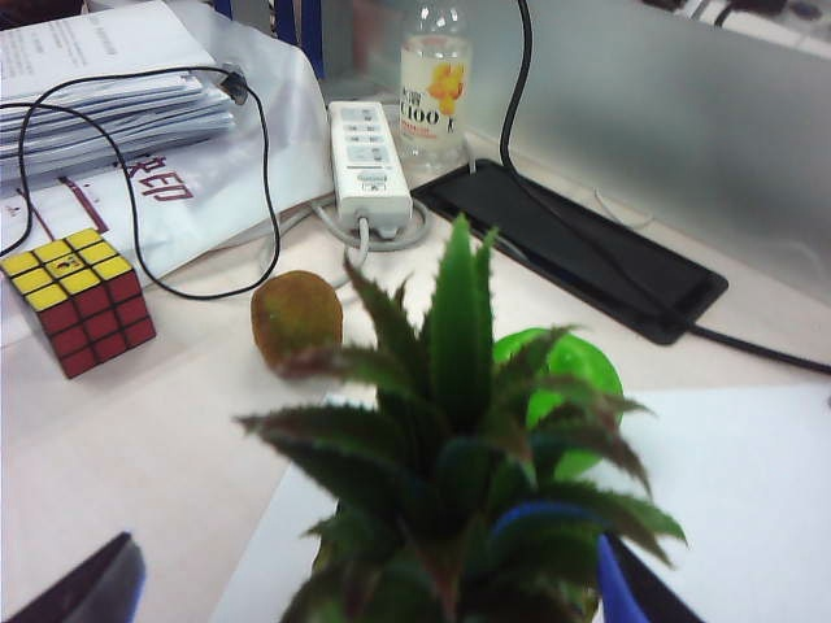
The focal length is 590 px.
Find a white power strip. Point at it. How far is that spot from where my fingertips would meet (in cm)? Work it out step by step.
Where the fingertips would meet: pixel (367, 539), depth ≈ 9.6 cm
White power strip: pixel (370, 184), depth ≈ 46.7 cm
Ahead = object depth − fingertip depth = 46.7 − 9.6 = 37.1 cm
Right of the fingertips ≈ -3.2 cm
Down from the fingertips ≈ -13.6 cm
Distance = √(ahead² + right² + down²) = √(37.1² + (-3.2)² + (-13.6)²) = 39.6 cm
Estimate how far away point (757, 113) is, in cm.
45.3
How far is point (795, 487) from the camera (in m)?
0.34
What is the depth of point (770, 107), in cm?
44.4
